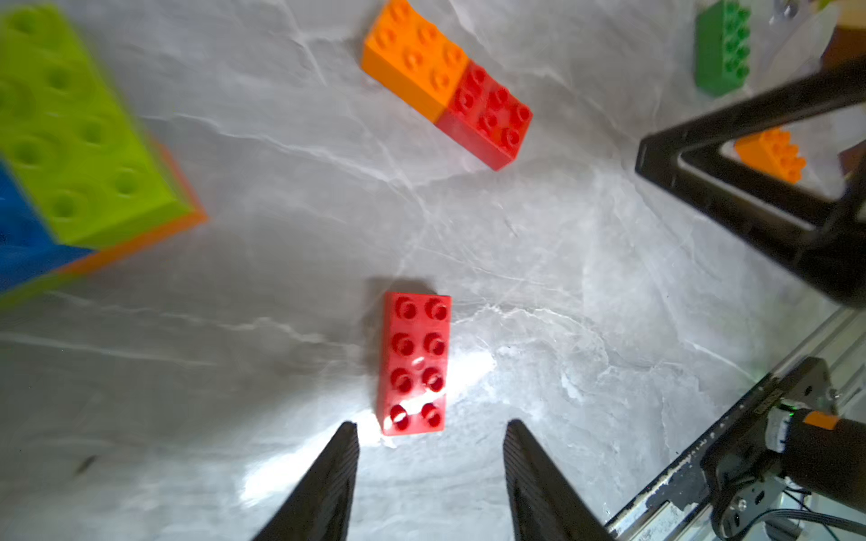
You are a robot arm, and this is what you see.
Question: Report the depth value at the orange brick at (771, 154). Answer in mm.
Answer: It's about 273 mm away.

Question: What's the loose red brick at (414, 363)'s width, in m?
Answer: 0.034 m, roughly.

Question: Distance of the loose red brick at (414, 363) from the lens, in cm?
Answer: The depth is 14.9 cm.

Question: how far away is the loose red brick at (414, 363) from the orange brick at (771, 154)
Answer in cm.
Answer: About 36.5 cm, straight-line.

